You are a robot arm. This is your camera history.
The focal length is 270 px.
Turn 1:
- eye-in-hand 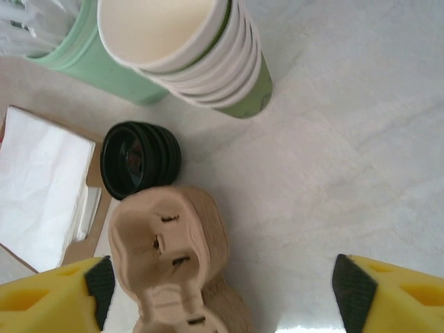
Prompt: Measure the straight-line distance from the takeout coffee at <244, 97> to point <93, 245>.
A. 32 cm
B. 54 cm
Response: A. 32 cm

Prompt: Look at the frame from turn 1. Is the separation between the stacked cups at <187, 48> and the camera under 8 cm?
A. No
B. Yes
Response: A. No

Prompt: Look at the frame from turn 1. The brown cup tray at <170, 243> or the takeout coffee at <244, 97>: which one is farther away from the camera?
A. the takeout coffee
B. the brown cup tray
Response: B. the brown cup tray

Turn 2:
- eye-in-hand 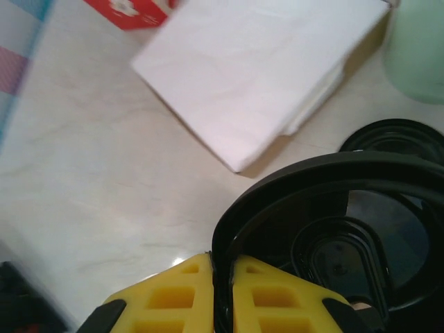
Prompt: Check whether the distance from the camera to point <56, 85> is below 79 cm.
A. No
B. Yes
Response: B. Yes

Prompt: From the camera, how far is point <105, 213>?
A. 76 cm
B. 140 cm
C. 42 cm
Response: C. 42 cm

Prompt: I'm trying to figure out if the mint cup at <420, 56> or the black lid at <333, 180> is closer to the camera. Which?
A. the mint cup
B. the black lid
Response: B. the black lid

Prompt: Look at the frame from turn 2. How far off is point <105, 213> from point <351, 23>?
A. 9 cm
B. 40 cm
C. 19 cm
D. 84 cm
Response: B. 40 cm

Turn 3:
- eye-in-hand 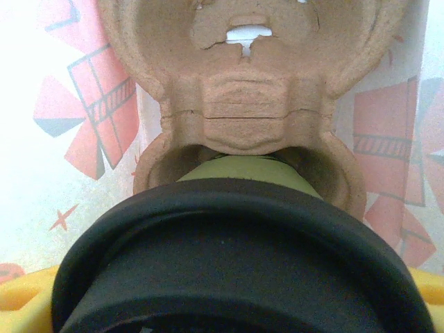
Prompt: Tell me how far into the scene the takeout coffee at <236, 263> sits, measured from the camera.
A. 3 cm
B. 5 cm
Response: B. 5 cm

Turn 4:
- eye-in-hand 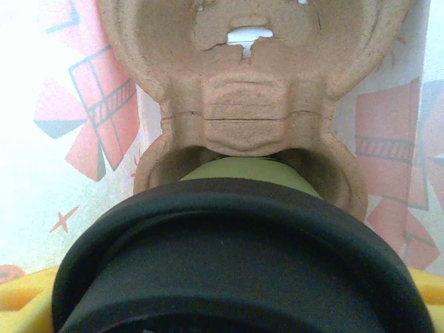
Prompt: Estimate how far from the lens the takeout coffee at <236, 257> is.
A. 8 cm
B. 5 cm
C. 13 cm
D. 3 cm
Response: B. 5 cm

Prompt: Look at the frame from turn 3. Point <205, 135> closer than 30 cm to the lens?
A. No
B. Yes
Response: B. Yes

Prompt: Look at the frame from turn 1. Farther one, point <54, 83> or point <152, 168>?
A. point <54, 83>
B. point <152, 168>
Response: A. point <54, 83>

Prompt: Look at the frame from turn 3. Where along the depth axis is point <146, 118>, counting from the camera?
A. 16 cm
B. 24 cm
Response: A. 16 cm

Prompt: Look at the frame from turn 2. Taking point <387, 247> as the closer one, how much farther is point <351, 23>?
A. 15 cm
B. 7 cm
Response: A. 15 cm

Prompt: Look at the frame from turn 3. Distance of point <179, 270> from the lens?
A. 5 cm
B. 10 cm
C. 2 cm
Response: A. 5 cm

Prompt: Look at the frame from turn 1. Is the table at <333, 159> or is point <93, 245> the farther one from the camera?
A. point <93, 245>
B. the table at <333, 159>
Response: A. point <93, 245>

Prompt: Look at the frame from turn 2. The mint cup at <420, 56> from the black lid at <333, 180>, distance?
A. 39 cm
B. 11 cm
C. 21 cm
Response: C. 21 cm

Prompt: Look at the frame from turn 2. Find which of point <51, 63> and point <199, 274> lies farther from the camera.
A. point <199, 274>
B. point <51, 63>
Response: B. point <51, 63>

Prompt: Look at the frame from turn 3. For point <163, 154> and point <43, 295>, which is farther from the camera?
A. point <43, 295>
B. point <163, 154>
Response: B. point <163, 154>

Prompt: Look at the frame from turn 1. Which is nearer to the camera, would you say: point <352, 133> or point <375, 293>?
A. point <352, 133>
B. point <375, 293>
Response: B. point <375, 293>

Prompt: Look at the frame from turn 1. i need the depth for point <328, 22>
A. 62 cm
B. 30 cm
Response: B. 30 cm

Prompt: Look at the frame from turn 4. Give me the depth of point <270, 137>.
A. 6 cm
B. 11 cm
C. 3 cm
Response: B. 11 cm

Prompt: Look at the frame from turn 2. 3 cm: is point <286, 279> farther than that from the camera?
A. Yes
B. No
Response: A. Yes

